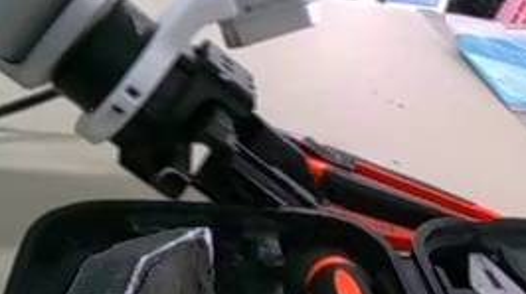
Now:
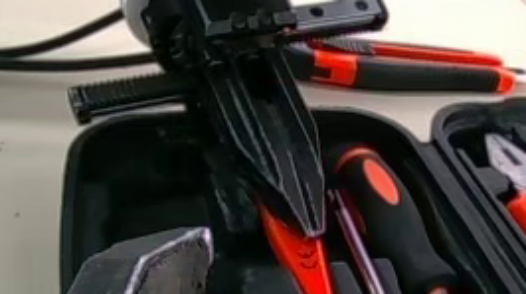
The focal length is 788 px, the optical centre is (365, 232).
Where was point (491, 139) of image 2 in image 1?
[475, 258]
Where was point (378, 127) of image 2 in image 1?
[357, 236]
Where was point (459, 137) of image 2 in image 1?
[441, 253]
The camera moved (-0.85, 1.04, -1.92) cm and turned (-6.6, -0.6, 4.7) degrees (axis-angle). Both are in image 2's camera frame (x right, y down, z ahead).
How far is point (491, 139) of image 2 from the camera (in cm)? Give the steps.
Same point in image 1: (475, 258)
Lens distortion: small
With the camera's turn undone = (475, 258) rotated by (6.6, 0.6, -4.7) degrees = (482, 158)
Shift in y = 158 − 139 = 19 px
Pixels from centre = 158 − 232 = -74 px
Depth = (focal length × move down − pixels from centre × move ahead) ÷ shift = (788 × 1.04 − (-74) × (-1.92)) ÷ 19 = (819.52 − 142.08) ÷ 19 = 677.44 ÷ 19 = 35.7 cm
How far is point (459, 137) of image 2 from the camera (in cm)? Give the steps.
Same point in image 1: (441, 253)
Lens distortion: small
With the camera's turn undone = (441, 253) rotated by (6.6, 0.6, -4.7) degrees = (447, 155)
Shift in y = 155 − 137 = 18 px
Pixels from centre = 155 − 232 = -77 px
Depth = (focal length × move down − pixels from centre × move ahead) ÷ shift = (788 × 1.04 − (-77) × (-1.92)) ÷ 18 = (819.52 − 147.84) ÷ 18 = 671.68 ÷ 18 = 37.3 cm
